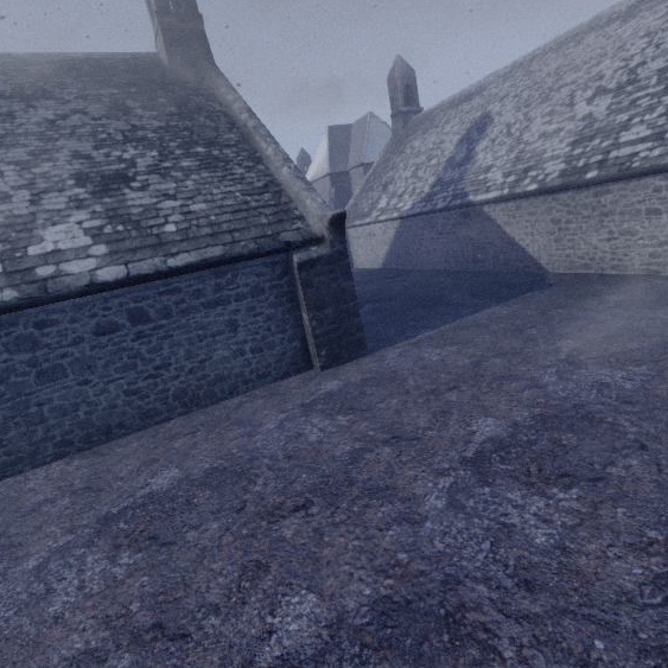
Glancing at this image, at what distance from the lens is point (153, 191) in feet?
27.0

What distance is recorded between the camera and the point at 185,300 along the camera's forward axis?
24.5ft

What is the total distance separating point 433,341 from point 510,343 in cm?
174

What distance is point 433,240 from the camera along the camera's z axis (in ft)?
60.4

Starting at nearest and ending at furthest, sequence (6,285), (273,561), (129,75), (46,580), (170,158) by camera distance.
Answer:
(273,561), (46,580), (6,285), (170,158), (129,75)

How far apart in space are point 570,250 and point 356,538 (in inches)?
491

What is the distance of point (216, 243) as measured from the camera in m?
7.62

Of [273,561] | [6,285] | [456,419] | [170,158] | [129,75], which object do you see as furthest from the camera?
[129,75]

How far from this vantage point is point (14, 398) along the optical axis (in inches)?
261

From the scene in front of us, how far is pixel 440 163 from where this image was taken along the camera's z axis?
63.4 feet

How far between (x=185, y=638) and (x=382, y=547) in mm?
1829

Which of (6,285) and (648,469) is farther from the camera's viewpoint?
(6,285)

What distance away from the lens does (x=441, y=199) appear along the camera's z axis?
1736 cm

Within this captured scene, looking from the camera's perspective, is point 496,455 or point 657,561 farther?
point 496,455

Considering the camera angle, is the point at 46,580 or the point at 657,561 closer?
the point at 657,561

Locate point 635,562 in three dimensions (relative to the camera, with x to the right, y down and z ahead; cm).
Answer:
(243, 184, 296)

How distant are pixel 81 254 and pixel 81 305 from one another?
0.97 m

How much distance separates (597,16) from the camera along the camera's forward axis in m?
15.0

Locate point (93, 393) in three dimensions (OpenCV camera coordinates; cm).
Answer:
(-436, 108, 708)

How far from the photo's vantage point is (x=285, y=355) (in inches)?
334

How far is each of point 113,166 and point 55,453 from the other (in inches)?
237

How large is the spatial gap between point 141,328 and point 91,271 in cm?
126

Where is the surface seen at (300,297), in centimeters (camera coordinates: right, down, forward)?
(-70, -79, 821)
